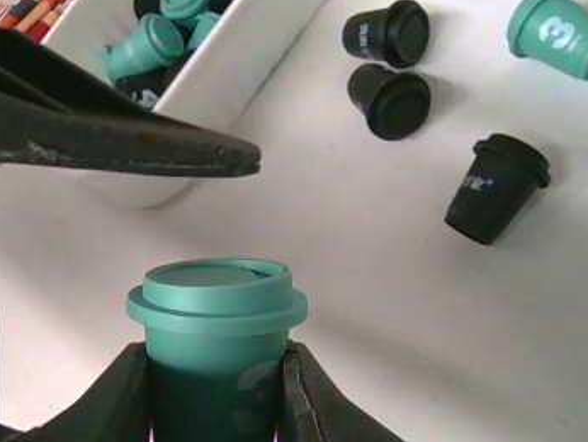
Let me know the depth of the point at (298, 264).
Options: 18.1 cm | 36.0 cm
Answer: 36.0 cm
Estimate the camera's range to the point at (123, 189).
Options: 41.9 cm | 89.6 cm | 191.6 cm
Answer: 41.9 cm
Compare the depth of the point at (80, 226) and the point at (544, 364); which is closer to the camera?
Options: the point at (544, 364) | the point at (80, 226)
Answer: the point at (544, 364)
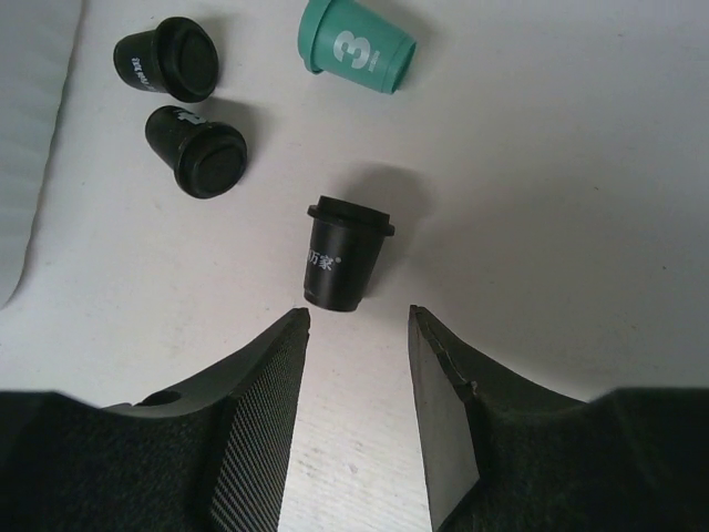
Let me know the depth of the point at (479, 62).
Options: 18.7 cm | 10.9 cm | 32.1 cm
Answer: 18.7 cm
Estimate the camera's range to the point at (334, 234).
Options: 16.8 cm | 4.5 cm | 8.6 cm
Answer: 16.8 cm
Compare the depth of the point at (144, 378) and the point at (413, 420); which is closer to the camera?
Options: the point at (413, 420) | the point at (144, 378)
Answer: the point at (413, 420)
